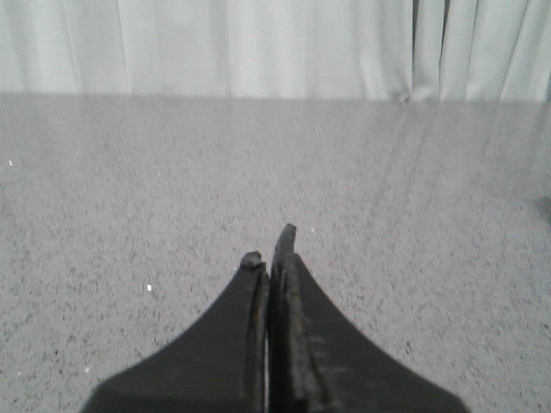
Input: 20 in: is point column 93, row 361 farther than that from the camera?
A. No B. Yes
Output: A
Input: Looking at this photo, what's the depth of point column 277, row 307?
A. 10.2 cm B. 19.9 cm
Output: A
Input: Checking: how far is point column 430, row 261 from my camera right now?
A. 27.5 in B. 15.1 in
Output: B
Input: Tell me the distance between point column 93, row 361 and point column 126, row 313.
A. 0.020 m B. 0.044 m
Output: B
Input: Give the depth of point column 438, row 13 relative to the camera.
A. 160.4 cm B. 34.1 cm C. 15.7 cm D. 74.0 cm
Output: D
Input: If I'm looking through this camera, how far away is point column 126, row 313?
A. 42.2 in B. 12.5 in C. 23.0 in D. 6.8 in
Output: B
